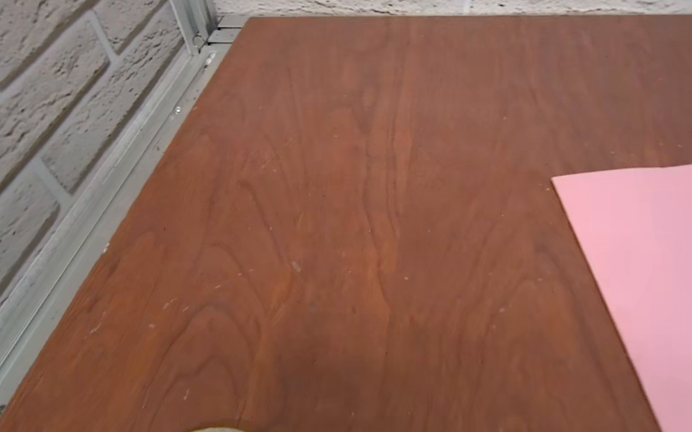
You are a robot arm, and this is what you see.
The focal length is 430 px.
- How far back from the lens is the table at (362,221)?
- From the look of it, the table at (362,221) is 10.7 inches from the camera.
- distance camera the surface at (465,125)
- The range from the camera to the surface at (465,125) is 12.5 inches.
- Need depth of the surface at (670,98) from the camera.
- From where the picture was taken, the surface at (670,98) is about 12.2 inches away.
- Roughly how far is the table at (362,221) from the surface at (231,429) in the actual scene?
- The segment joining the table at (362,221) and the surface at (231,429) has a length of 5.2 inches.
